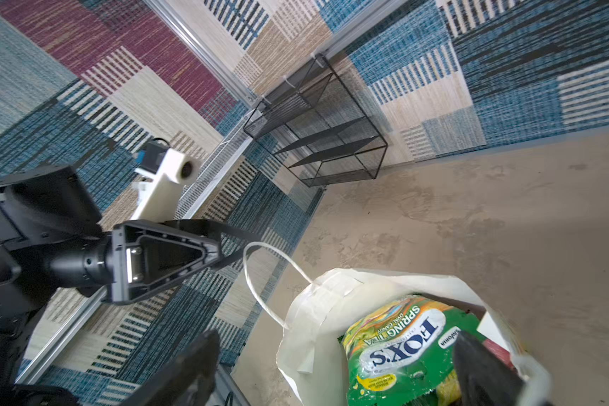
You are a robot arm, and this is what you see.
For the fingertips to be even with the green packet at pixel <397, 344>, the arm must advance 0.099 m.
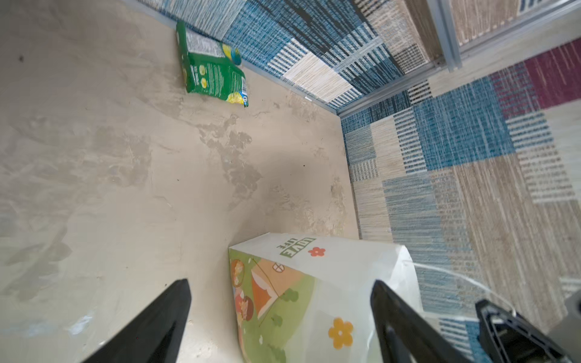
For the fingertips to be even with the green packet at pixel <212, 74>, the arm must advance 0.392 m.
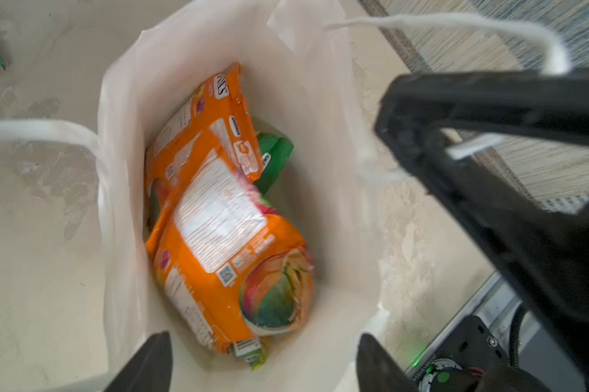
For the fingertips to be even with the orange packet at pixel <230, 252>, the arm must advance 0.109 m.
